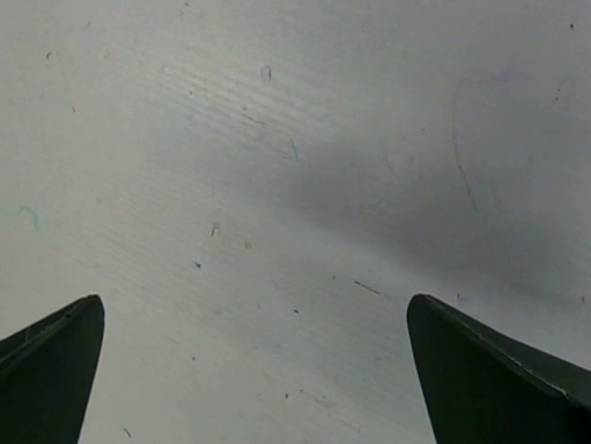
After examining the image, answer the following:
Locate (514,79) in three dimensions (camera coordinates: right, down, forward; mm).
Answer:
(61, -40, 150)

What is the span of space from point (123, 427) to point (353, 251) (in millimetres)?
175

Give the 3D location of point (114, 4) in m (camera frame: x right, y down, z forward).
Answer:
(-0.067, -0.081, 0.190)

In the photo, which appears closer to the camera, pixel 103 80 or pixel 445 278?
pixel 445 278

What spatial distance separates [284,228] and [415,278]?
4.9 cm

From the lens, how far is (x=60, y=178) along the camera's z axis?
23.3 centimetres

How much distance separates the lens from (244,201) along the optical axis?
199 mm

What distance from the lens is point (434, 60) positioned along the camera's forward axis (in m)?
0.156

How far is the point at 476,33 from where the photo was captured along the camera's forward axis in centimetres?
14.9

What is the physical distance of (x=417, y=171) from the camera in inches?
6.68

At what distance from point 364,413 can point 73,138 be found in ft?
0.541

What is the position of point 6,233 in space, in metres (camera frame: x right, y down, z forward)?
(-0.148, 0.006, 0.262)

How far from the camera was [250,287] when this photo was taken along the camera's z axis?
212mm

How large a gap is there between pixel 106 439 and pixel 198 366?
0.096 m

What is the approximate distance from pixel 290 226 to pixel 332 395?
7.3 cm

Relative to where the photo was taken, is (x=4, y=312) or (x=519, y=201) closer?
(x=519, y=201)

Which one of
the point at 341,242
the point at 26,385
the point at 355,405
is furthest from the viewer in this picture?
the point at 355,405

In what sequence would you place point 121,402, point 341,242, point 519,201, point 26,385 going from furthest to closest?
point 121,402
point 341,242
point 519,201
point 26,385

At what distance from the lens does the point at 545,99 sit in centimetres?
14.9

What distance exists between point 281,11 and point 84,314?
0.109 meters

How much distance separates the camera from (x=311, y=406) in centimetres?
22.2

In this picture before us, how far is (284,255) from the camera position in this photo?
20.1 cm

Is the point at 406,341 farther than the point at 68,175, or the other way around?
the point at 68,175
